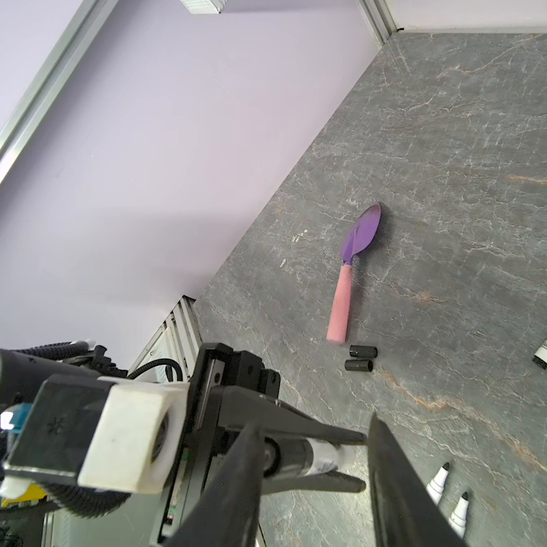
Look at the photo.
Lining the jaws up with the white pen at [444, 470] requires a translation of 12.3 cm right and 20.0 cm down.
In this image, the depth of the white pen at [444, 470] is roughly 28.7 cm.
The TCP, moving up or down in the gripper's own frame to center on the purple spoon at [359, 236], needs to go 7.4 cm down.
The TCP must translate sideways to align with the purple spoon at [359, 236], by 6.6 cm right.
